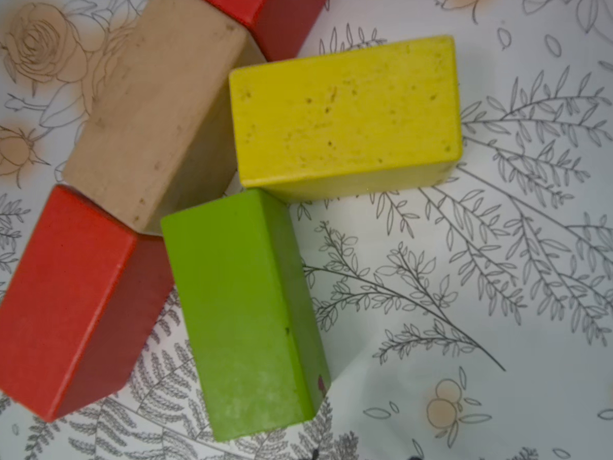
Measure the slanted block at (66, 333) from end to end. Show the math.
True size ≈ 5.9 cm
Edges: (30, 410), (119, 223)
Size in pixels = √((119 - 30)² + (410 - 223)²) = 207 px
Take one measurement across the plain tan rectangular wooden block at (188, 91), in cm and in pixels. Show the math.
True size ≈ 6.0 cm
Edges: (123, 222), (226, 15)
Size in pixels = √((226 - 123)² + (222 - 15)²) = 231 px
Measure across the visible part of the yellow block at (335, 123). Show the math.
True size ≈ 6.0 cm
Edges: (234, 137), (459, 107)
Size in pixels = √((459 - 234)² + (137 - 107)²) = 227 px
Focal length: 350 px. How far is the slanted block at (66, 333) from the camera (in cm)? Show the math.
Distance = focal length · true size / size in pixels = 350 · 5.9 / 207 = 10.0 cm
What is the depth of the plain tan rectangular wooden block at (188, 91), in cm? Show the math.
Distance = focal length · true size / size in pixels = 350 · 6.0 / 231 = 9.1 cm
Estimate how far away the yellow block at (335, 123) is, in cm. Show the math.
Distance = focal length · true size / size in pixels = 350 · 6.0 / 227 = 9.3 cm
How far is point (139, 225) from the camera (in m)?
0.097
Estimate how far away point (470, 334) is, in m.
0.119
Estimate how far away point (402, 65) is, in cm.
9.0
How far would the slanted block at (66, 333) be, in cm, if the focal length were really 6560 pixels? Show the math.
Distance = focal length · true size / size in pixels = 6560 · 5.9 / 207 = 187.0 cm
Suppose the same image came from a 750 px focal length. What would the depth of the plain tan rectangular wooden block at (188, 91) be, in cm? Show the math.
Distance = focal length · true size / size in pixels = 750 · 6.0 / 231 = 19.5 cm
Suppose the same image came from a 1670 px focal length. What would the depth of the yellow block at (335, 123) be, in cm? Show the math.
Distance = focal length · true size / size in pixels = 1670 · 6.0 / 227 = 44.1 cm
